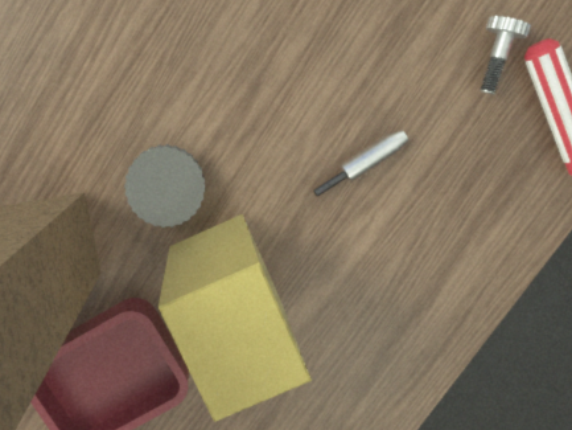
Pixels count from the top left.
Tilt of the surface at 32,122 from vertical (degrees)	90
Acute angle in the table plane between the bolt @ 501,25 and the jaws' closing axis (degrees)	77
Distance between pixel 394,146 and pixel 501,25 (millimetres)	71
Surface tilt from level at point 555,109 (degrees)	52
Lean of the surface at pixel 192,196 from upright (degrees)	90
